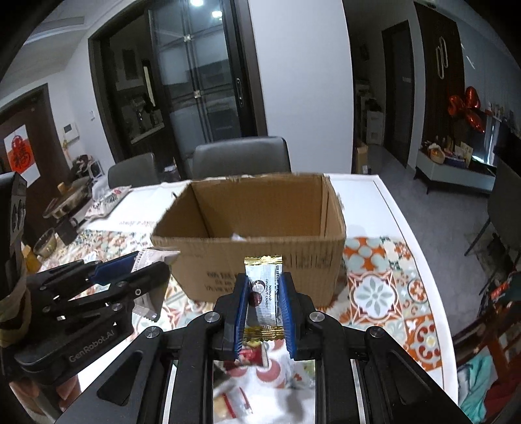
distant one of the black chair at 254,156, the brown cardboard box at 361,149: the brown cardboard box
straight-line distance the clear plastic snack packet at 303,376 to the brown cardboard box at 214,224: 0.31 m
